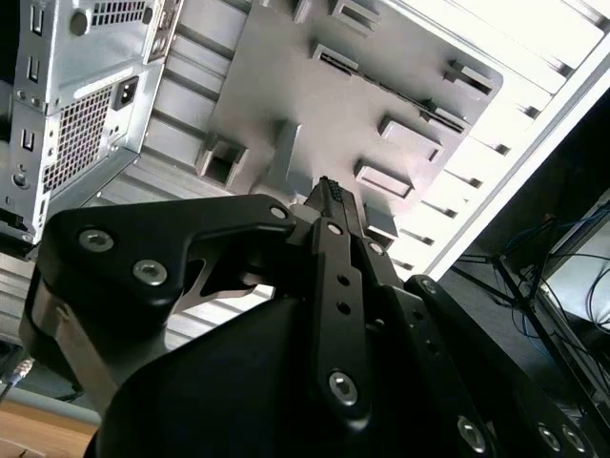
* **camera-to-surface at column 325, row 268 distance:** 3.8 inches
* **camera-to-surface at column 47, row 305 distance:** 3.0 inches
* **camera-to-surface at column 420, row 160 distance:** 14.2 inches
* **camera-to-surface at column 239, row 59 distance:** 12.6 inches
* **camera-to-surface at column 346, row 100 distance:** 13.1 inches
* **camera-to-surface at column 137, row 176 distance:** 15.3 inches
